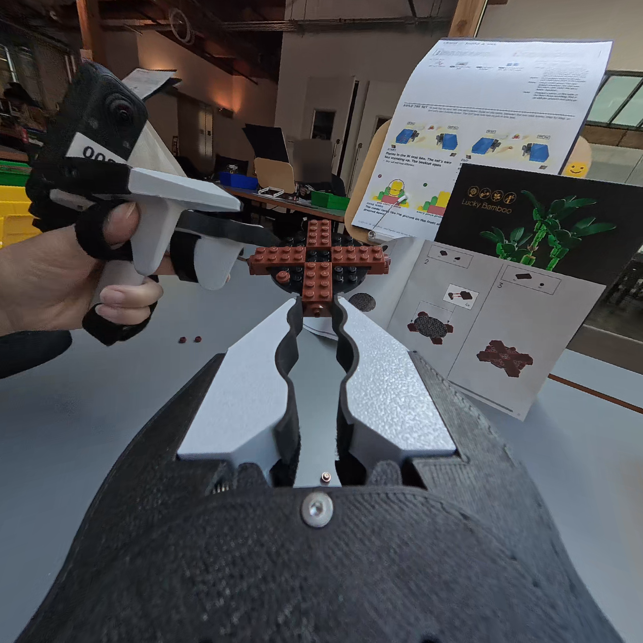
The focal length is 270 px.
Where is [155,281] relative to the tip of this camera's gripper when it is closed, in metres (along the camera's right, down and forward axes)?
(-0.137, -0.020, 0.073)

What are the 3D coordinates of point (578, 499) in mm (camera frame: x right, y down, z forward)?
(234, 163, 246)

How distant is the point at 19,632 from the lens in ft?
0.419

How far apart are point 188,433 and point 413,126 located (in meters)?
0.595

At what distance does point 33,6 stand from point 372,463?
7860mm

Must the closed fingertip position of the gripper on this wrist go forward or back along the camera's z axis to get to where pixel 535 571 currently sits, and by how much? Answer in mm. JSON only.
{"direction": "back", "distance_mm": 107}

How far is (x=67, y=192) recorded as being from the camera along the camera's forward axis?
16.8 cm

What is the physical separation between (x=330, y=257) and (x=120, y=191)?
4.94 inches

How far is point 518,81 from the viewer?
428 mm

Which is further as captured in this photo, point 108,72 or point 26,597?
point 108,72

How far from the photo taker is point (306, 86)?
14.386 ft

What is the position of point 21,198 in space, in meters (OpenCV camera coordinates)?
(-0.533, -0.219, 0.479)

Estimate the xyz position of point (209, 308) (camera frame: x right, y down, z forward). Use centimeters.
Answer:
(-17.8, -2.0, 42.8)

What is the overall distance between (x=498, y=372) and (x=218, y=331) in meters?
0.374

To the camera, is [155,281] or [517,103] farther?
[517,103]

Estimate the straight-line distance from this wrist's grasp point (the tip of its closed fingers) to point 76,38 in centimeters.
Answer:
799.7

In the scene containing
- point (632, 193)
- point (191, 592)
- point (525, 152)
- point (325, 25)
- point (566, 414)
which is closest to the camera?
point (191, 592)

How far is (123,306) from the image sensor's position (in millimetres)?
199

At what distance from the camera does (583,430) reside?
0.335 m

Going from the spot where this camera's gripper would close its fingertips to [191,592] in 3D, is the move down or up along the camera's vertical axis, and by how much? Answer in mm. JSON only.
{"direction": "down", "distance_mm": 54}

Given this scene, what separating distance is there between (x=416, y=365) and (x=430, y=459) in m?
0.032

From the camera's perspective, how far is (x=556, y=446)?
0.986 ft

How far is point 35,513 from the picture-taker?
0.167 metres

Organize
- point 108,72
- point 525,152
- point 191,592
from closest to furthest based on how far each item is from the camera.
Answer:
1. point 191,592
2. point 108,72
3. point 525,152

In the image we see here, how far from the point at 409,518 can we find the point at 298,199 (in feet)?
8.397

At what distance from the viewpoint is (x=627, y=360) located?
8.515ft

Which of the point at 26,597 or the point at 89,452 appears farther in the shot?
the point at 89,452
